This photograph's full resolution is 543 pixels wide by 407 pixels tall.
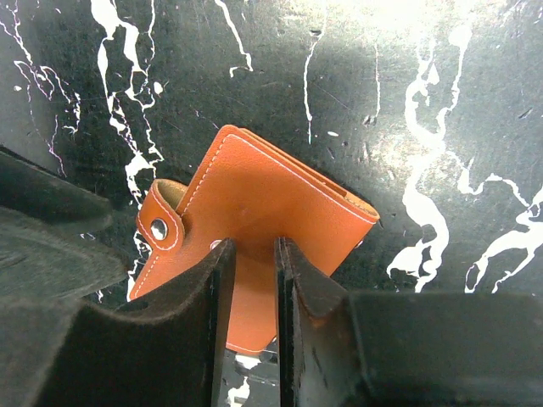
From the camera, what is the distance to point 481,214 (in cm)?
14.6

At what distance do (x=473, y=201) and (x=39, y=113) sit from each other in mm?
206

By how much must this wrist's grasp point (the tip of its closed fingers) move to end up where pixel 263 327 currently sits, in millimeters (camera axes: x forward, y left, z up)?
(24, -4, -46)

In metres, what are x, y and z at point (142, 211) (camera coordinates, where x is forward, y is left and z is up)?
(0.149, 0.058, -0.002)

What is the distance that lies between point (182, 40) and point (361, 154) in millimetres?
89

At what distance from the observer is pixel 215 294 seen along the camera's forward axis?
0.327 feet

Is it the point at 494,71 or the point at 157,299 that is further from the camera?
the point at 494,71

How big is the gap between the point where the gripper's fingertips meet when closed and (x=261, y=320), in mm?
47

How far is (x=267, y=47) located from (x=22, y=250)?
4.47 inches

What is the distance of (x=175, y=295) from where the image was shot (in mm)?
84

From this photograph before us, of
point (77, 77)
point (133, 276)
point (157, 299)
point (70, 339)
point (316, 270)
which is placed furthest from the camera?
point (133, 276)

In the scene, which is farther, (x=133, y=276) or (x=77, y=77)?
(x=133, y=276)

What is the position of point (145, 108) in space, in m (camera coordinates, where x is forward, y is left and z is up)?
(0.151, 0.058, 0.045)

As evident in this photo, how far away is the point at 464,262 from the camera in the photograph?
0.157 metres

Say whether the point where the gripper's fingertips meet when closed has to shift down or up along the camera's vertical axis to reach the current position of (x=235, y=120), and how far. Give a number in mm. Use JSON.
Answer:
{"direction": "up", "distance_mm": 55}

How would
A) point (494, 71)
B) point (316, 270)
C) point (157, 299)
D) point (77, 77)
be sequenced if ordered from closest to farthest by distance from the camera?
point (157, 299) < point (316, 270) < point (494, 71) < point (77, 77)

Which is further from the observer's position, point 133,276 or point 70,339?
point 133,276

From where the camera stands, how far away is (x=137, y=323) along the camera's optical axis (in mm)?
43

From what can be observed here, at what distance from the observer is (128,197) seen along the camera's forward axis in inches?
6.79

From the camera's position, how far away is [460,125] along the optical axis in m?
0.133

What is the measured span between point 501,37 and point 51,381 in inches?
6.15

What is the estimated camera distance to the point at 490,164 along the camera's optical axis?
13.7 centimetres

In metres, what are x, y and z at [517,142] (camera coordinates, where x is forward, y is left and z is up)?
(0.132, -0.098, 0.026)

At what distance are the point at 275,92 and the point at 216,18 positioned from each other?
0.121 ft

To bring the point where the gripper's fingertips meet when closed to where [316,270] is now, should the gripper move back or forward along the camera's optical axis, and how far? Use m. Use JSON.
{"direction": "back", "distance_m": 0.046}

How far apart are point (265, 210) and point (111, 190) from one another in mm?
86

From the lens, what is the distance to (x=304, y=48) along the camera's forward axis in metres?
0.131
